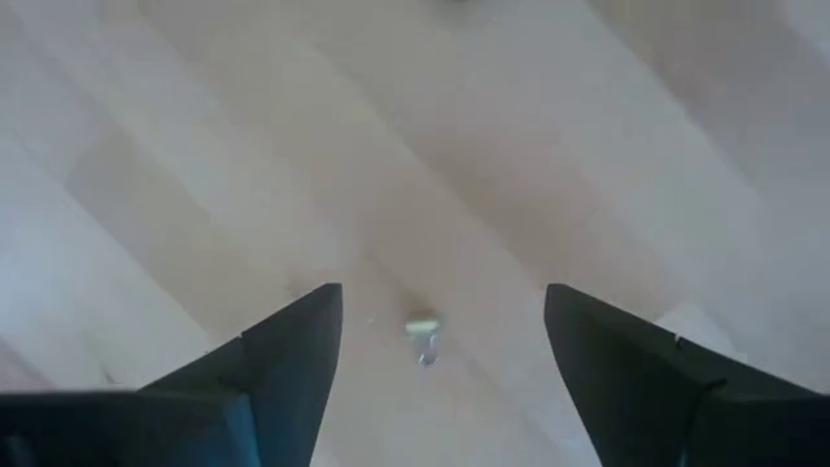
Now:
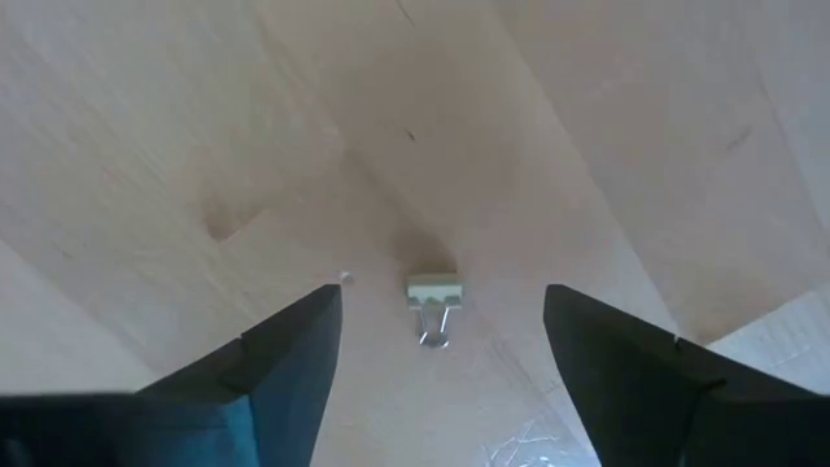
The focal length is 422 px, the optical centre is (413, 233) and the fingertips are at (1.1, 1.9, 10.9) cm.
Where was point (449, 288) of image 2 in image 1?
[432, 323]
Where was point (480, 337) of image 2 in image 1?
[460, 359]
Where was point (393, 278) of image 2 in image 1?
[397, 321]
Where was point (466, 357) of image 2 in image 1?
[450, 374]
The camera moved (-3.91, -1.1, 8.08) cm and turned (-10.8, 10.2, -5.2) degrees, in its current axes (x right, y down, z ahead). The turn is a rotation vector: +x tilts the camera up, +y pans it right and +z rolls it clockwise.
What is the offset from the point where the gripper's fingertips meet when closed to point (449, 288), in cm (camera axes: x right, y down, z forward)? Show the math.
In image 1: (432, 323)
Lens distortion: small
Corrected for the turn = (432, 323) rotated by (10.8, -10.2, 5.2) degrees = (352, 240)
Parallax in x = 352 − 449 = -97 px
Pixels from centre = 352 − 413 = -61 px
Depth = (focal length × move right − pixels from centre × move ahead) / parallax = (422 × (-3.91) − (-61) × 8.08) / (-97) = (-1650.02 − (-492.88)) / (-97) = -1157.14 / (-97) = 11.9 cm
Right of the camera = (x − centre x) × depth / focal length = (449 − 413) × 11.9 / 422 = 1.0 cm
Down from the camera = (y − centre y) × depth / focal length = (288 − 233) × 11.9 / 422 = 1.6 cm
From the fingertips = (right, down, depth) − fingertips = (1.0, 1.6, 11.9) − (1.1, 1.9, 10.9) = (-0.1, -0.3, 1.0) cm
Between the fingers? maybe
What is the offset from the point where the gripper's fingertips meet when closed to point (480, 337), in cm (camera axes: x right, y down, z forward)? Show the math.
In image 1: (460, 359)
Lens distortion: small
Corrected for the turn = (460, 359) rotated by (10.8, -10.2, 5.2) degrees = (377, 276)
Parallax in x = 377 − 480 = -103 px
Pixels from centre = 377 − 413 = -36 px
Depth = (focal length × move right − pixels from centre × move ahead) / parallax = (422 × (-3.91) − (-36) × 8.08) / (-103) = (-1650.02 − (-290.88)) / (-103) = -1359.14 / (-103) = 13.2 cm
Right of the camera = (x − centre x) × depth / focal length = (480 − 413) × 13.2 / 422 = 2.1 cm
Down from the camera = (y − centre y) × depth / focal length = (337 − 233) × 13.2 / 422 = 3.3 cm
From the fingertips = (right, down, depth) − fingertips = (2.1, 3.3, 13.2) − (1.1, 1.9, 10.9) = (1.0, 1.4, 2.3) cm
Between the fingers? no
